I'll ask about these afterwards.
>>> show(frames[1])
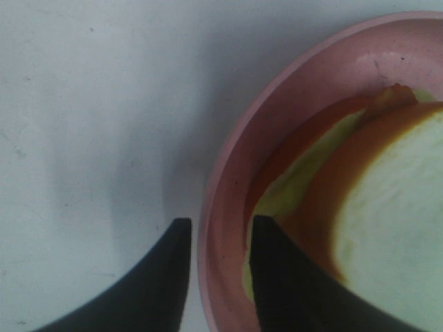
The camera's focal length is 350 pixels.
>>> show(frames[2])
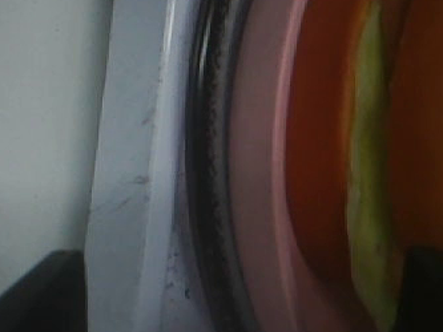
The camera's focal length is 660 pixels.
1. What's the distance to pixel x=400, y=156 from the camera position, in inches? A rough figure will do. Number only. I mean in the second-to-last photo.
5
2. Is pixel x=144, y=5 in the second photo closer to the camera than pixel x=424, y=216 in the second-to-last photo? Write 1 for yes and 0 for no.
0
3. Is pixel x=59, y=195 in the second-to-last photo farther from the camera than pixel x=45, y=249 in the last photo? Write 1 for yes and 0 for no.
0
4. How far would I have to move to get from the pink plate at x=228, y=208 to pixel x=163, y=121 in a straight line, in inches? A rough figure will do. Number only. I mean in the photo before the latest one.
2
